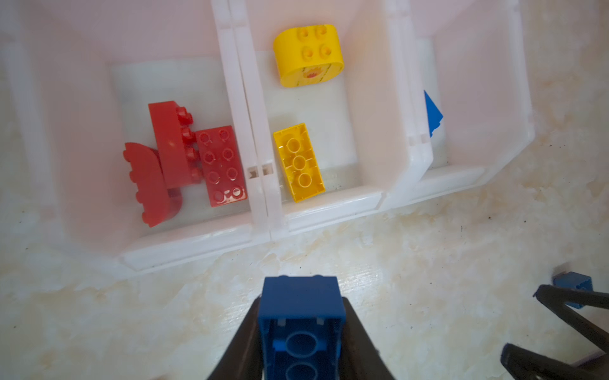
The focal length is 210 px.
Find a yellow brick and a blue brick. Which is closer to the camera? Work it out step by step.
Yellow brick: pixel (307, 48), depth ≈ 17.9 cm
Blue brick: pixel (301, 313), depth ≈ 7.1 cm
Compare the depths: 7.1 < 17.9
Closer to the camera: blue brick
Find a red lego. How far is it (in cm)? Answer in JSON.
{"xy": [216, 141], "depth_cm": 18.7}
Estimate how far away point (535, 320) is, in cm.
29.5
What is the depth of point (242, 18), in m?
0.135
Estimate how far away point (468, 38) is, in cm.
21.5
